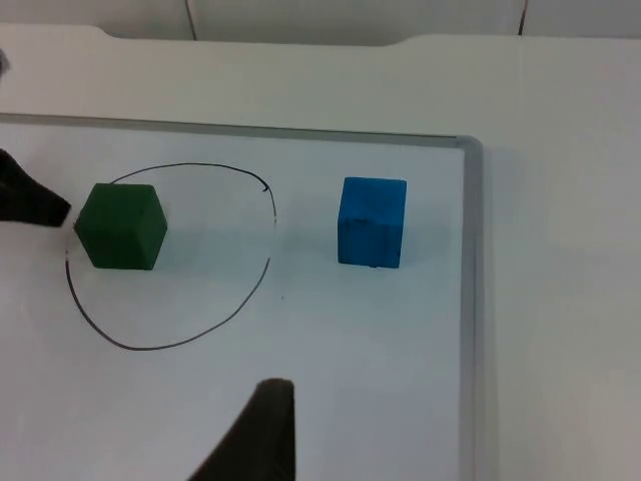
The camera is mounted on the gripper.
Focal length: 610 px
[request] Camera distance of the spot at pixel <544, 132>? Reply in plain English.
[reply] About 58.0 cm from the camera.
[request] Estimate the distance from the camera to the cube near <122, 226>. Reply in plain English.
[reply] Depth: 45.5 cm.
[request] Find the real distance, not the image one, between the spot at pixel <615, 371> and the cube near <122, 226>. Reply in plain English.
[reply] They're about 35.9 cm apart.
[request] Let me know the depth of the spot at pixel <540, 211>. Reply in plain English.
[reply] Looks like 51.2 cm.
